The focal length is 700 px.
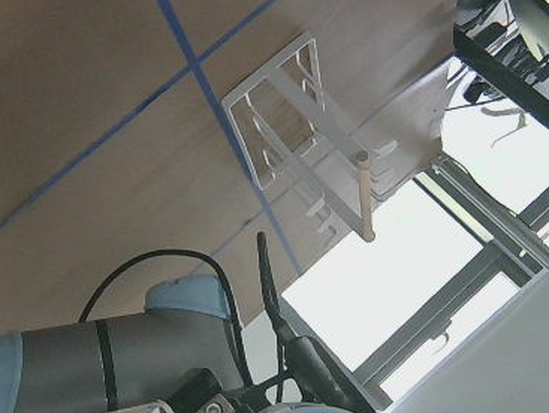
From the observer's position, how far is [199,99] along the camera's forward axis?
2.515 ft

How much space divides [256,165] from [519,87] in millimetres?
546

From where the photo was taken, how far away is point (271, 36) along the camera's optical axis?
2.549 ft

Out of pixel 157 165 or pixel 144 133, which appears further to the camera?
pixel 157 165

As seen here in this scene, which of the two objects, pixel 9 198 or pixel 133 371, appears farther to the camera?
pixel 9 198

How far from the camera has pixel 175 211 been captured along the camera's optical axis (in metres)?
0.903

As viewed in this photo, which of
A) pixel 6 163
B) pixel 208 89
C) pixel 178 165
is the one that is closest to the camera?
pixel 6 163

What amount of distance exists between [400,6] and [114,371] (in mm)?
631

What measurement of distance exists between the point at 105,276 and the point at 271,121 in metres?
0.290

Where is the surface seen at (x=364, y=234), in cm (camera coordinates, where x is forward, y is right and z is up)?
(92.8, 12.0, -3.7)

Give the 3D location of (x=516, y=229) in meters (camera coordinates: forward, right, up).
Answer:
(1.374, 0.486, -0.046)

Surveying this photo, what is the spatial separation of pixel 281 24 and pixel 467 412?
183.9 centimetres

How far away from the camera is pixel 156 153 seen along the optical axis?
78.4cm

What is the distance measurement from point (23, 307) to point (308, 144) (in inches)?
17.69

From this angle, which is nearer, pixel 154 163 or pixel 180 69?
pixel 180 69

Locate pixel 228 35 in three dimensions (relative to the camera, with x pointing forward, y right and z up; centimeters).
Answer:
(72.2, -4.7, 17.4)

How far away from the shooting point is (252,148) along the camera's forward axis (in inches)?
36.22

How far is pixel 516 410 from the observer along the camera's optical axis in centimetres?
224.1

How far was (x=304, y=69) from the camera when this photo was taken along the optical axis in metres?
0.839

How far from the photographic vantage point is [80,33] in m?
0.589

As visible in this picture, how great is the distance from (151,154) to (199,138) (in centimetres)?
6.7

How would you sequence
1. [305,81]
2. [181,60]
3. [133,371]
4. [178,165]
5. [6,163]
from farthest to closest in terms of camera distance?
[305,81], [178,165], [181,60], [6,163], [133,371]

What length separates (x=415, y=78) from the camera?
112.0 centimetres
